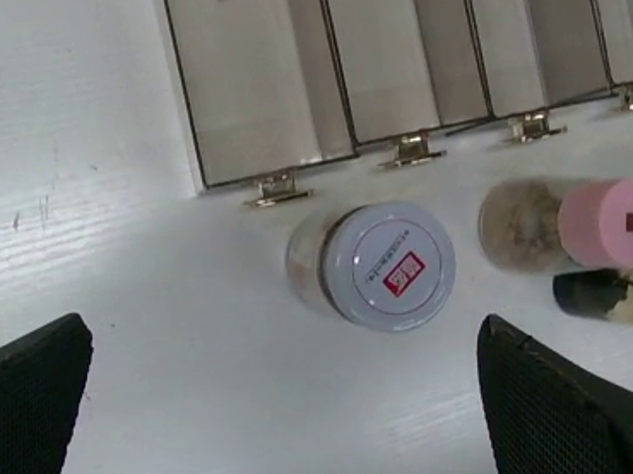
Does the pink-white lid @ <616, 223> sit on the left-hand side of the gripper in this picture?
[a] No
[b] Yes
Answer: a
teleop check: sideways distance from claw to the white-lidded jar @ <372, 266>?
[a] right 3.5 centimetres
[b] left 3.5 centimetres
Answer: a
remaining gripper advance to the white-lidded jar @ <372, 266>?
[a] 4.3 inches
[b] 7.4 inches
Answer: a
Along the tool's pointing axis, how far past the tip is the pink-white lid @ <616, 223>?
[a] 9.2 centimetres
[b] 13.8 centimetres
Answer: b
